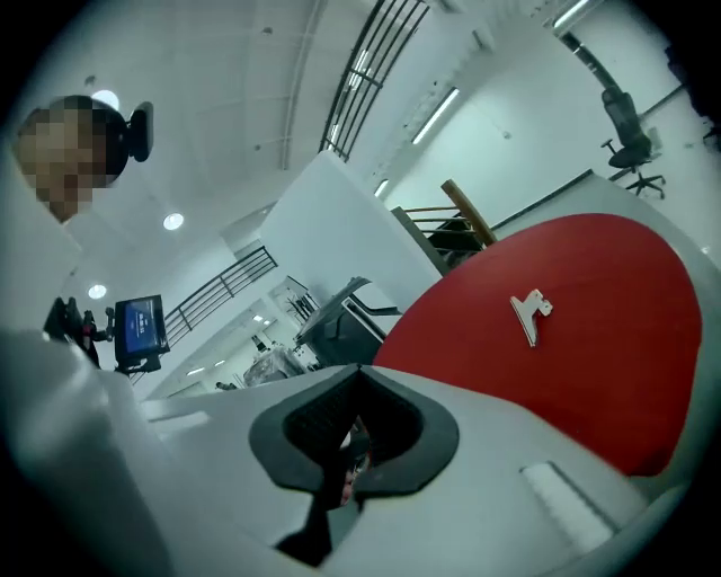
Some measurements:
Q1. Work out whether the point at (x=229, y=281) or the point at (x=417, y=204) is the more distant one.
A1. The point at (x=229, y=281) is more distant.

Q2. Given 5.8 meters, is the point at (x=420, y=135) nearer the camera than that? Answer yes or no.
A2. Yes

Q3. hey which is further back, the point at (x=322, y=262) or the point at (x=264, y=251)
A3. The point at (x=264, y=251) is farther.

